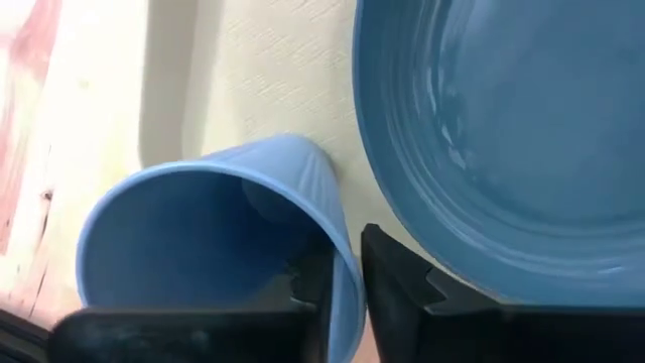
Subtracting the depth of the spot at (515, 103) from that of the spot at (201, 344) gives -10.3 cm.
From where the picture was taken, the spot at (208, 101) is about 15.4 cm away.
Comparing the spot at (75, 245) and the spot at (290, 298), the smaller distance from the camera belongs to the spot at (290, 298).
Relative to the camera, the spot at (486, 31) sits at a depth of 13.4 cm.
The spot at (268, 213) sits 17.2 cm from the camera.
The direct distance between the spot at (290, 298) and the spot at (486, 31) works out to 13.3 cm.
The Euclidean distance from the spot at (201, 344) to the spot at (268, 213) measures 13.8 cm.
